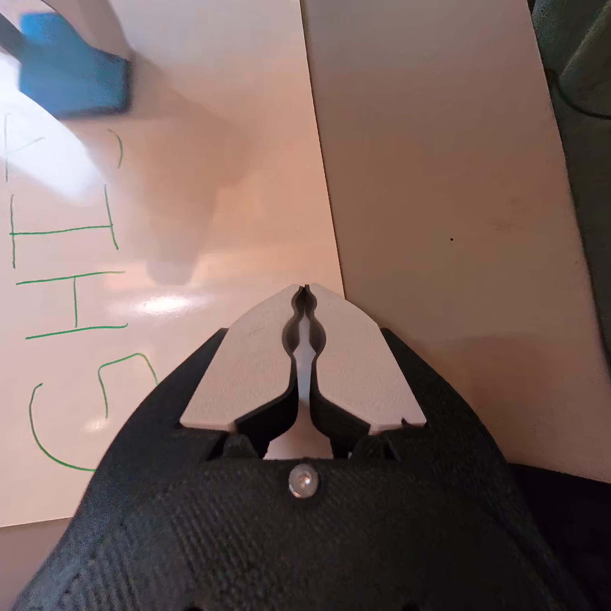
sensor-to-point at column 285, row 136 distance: 159 mm
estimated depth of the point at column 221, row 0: 169 mm
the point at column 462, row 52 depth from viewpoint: 164 mm
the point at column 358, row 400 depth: 70 mm
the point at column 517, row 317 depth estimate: 147 mm
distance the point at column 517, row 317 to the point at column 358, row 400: 133 mm
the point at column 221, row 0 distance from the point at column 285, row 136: 105 mm
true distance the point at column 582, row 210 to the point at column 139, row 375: 273 mm
